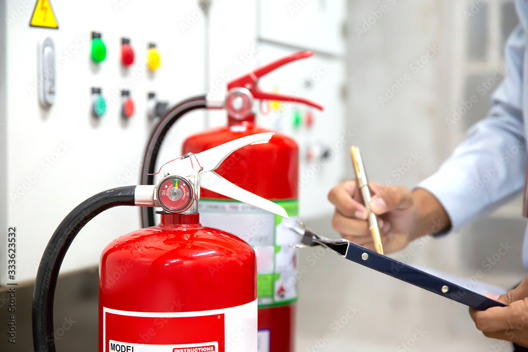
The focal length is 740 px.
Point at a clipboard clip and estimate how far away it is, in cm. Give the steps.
Pixel: (318, 239)
Edge pixels: (286, 225), (347, 249)
Size in pixels = sqrt((347 - 286)^2 + (249 - 225)^2) = 66 px
Actual size ≈ 6.9 cm
Depth = focal length * actual size / size in pixels = 740 * 6.9 / 66 = 77.4 cm
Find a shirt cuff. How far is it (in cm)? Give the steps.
Pixel: (443, 200)
Edge pixels: (431, 176), (453, 231)
Size in pixels = sqrt((453 - 431)^2 + (231 - 176)^2) = 59 px
Actual size ≈ 8.7 cm
Depth = focal length * actual size / size in pixels = 740 * 8.7 / 59 = 109.1 cm
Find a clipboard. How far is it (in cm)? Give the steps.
Pixel: (396, 268)
Edge pixels: (290, 227), (505, 305)
Size in pixels = sqrt((505 - 290)^2 + (305 - 227)^2) = 229 px
Actual size ≈ 22.9 cm
Depth = focal length * actual size / size in pixels = 740 * 22.9 / 229 = 74.0 cm
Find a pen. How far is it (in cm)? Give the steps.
Pixel: (366, 197)
Edge pixels: (353, 146), (380, 253)
Size in pixels = sqrt((380 - 353)^2 + (253 - 146)^2) = 110 px
Actual size ≈ 13.5 cm
Depth = focal length * actual size / size in pixels = 740 * 13.5 / 110 = 90.8 cm
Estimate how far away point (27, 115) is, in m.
0.860
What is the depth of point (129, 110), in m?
0.999
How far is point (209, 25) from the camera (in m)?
1.170
